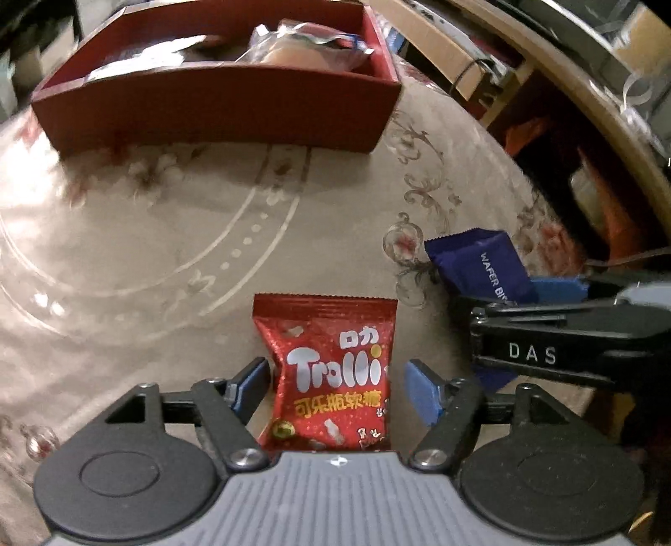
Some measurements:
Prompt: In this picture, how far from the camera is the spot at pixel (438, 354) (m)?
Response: Approximately 0.183 metres

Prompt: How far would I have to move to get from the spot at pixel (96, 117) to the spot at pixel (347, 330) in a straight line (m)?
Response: Approximately 0.230 metres

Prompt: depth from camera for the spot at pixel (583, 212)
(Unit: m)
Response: Approximately 0.337 metres

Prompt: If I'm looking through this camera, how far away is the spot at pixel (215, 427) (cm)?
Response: Approximately 7.2 centimetres

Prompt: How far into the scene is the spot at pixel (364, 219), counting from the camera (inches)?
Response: Approximately 8.0 inches

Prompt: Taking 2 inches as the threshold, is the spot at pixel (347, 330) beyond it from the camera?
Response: Yes

